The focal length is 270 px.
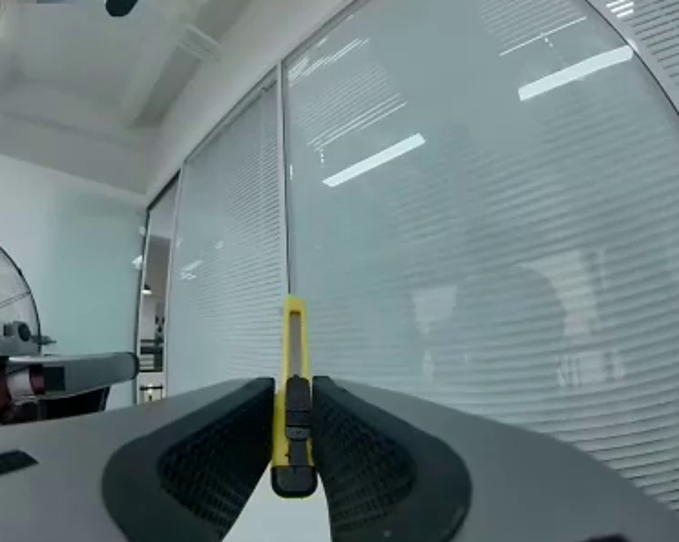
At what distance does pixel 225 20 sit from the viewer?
1.541 metres

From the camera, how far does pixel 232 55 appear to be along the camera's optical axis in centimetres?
145.6

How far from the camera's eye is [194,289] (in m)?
1.296

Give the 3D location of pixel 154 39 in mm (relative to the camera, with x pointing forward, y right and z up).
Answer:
(1396, -1389, 1800)

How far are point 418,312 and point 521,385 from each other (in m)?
0.265

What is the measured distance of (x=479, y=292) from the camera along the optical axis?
56.8cm

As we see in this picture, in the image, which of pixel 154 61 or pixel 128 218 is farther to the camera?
pixel 128 218

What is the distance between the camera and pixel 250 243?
1.049 m

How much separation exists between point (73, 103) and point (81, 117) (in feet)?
0.624

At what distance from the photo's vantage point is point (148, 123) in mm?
2294

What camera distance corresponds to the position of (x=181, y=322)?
52.74 inches

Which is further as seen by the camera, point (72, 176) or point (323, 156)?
point (72, 176)

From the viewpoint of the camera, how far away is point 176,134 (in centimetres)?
190.6

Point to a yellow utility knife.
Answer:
[292,343]

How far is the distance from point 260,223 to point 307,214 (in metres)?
0.245

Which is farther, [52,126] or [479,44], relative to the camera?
[52,126]

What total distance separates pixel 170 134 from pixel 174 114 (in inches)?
10.78

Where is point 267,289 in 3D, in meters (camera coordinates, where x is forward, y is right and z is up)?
(0.954, -0.253, -0.068)
